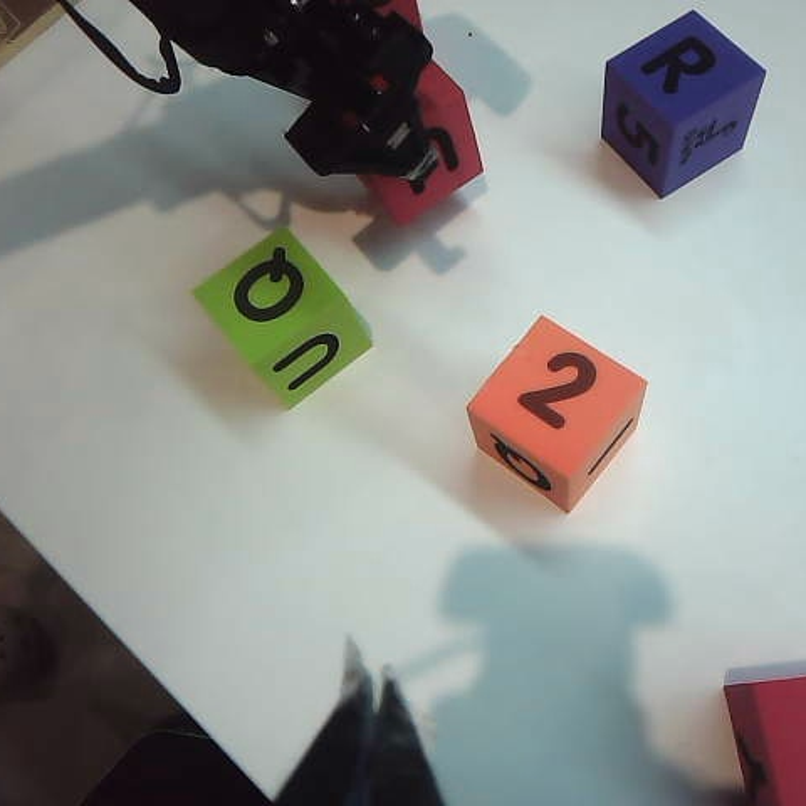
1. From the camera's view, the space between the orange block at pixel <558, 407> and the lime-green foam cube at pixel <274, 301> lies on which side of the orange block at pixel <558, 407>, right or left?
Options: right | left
left
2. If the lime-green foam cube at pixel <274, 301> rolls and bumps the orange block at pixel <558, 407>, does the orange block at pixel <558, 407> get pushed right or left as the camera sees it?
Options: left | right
right
